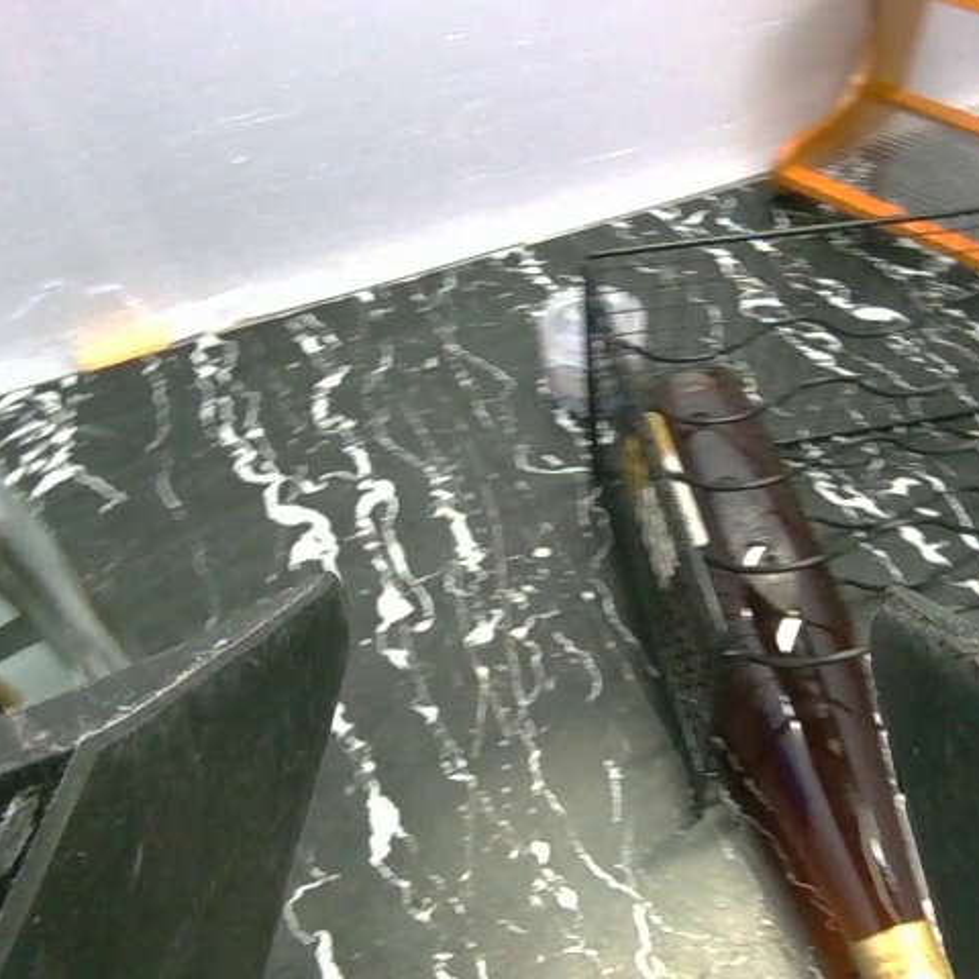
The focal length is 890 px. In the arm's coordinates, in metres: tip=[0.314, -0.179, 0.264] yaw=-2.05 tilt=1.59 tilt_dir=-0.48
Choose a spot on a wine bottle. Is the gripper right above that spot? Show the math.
Wine bottle: at (796, 725)
Spot straight below the gripper: (594, 969)
Error right in the image ≈ 0.076 m
Error up in the image ≈ 0.072 m
Image right, in the arm's axes = (cos(yaw), sin(yaw)) = (cos(-2.05), sin(-2.05)) = (-0.461, -0.887)
Image up, in the arm's axes = (-sin(yaw), cos(yaw)) = (0.887, -0.461)
Move = error right × image right + error up × image up = 0.076 × (-0.461, -0.887) + 0.072 × (0.887, -0.461) = (0.029, -0.101) m
Goal = tip + move = (0.314, -0.179) + (0.029, -0.101) = (0.343, -0.280) m
Length of the move = √(0.029² + (-0.101)²) = 0.105 m
Lined up (within 0.02 m)? 0.105 ≥ 0.02, so no
